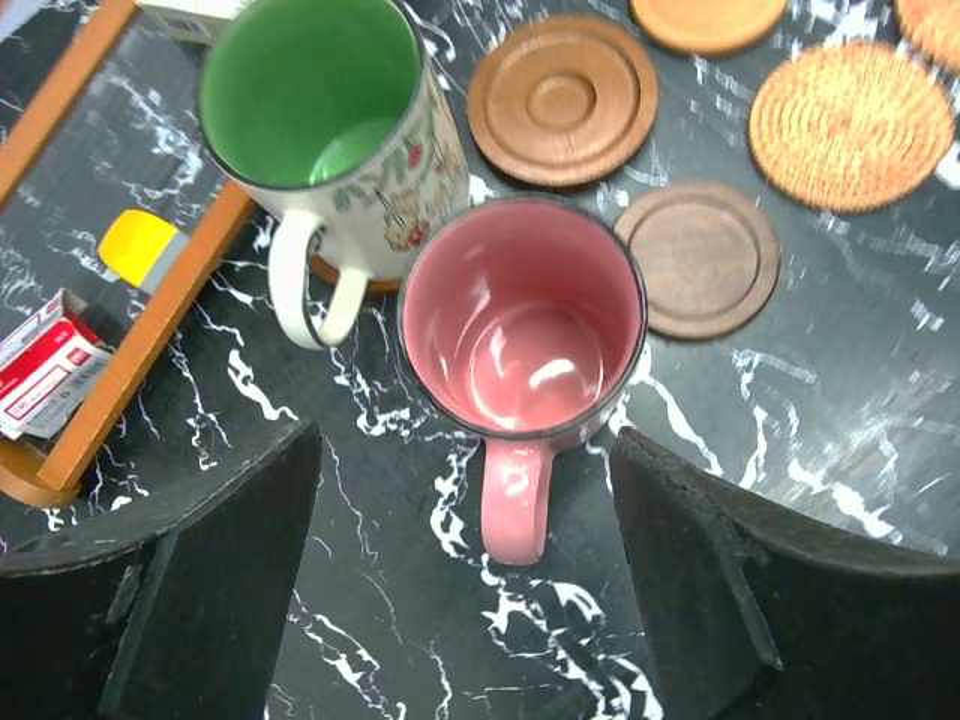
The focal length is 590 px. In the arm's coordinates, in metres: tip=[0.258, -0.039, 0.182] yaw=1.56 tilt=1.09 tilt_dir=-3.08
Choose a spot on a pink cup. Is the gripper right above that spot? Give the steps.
Pink cup: pixel (521, 321)
Where the gripper would land: (487, 452)
Offset right in the picture ≈ 0.005 m
Offset up in the picture ≈ 0.077 m
Picture right, in the arm's axes = (cos(yaw), sin(yaw)) = (cos(1.56), sin(1.56)) = (0.011, 1.000)
Picture up, in the arm's axes = (-sin(yaw), cos(yaw)) = (-1.000, 0.011)
Move = offset right × picture right + offset up × picture up = 0.005 × (0.011, 1.000) + 0.077 × (-1.000, 0.011) = (-0.077, 0.006) m
New position = tip + move = (0.258, -0.039) + (-0.077, 0.006) = (0.181, -0.033) m
Distance to move = √((-0.077)² + 0.006²) = 0.077 m
Lined up (within 0.02 m)? 0.077 ≥ 0.02, so no
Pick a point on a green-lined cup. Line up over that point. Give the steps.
Green-lined cup: pixel (323, 113)
Where the gripper would land: (487, 452)
Offset right in the picture ≈ -0.099 m
Offset up in the picture ≈ 0.190 m
Picture right, in the arm's axes = (cos(yaw), sin(yaw)) = (cos(1.56), sin(1.56)) = (0.011, 1.000)
Picture up, in the arm's axes = (-sin(yaw), cos(yaw)) = (-1.000, 0.011)
Move = offset right × picture right + offset up × picture up = -0.099 × (0.011, 1.000) + 0.190 × (-1.000, 0.011) = (-0.191, -0.097) m
New position = tip + move = (0.258, -0.039) + (-0.191, -0.097) = (0.067, -0.136) m
Distance to move = √((-0.191)² + (-0.097)²) = 0.214 m
Lined up to begin with (within 0.02 m)? 0.214 ≥ 0.02, so no
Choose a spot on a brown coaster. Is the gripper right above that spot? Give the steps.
Brown coaster: pixel (368, 281)
Where the gripper would land: (487, 452)
Offset right in the picture ≈ -0.076 m
Offset up in the picture ≈ 0.098 m
Picture right, in the arm's axes = (cos(yaw), sin(yaw)) = (cos(1.56), sin(1.56)) = (0.011, 1.000)
Picture up, in the arm's axes = (-sin(yaw), cos(yaw)) = (-1.000, 0.011)
Move = offset right × picture right + offset up × picture up = -0.076 × (0.011, 1.000) + 0.098 × (-1.000, 0.011) = (-0.099, -0.075) m
New position = tip + move = (0.258, -0.039) + (-0.099, -0.075) = (0.159, -0.114) m
Distance to move = √((-0.099)² + (-0.075)²) = 0.124 m
Lined up (within 0.02 m)? 0.124 ≥ 0.02, so no
